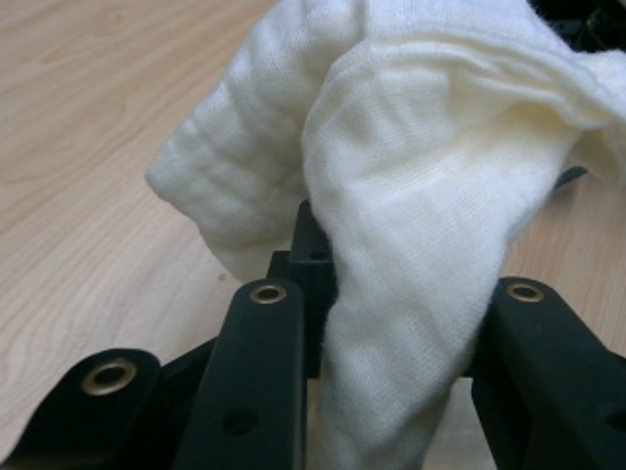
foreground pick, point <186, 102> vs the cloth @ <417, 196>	cloth @ <417, 196>
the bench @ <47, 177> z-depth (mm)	235
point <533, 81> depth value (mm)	74
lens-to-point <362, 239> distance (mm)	78
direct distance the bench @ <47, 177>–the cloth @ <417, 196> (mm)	225
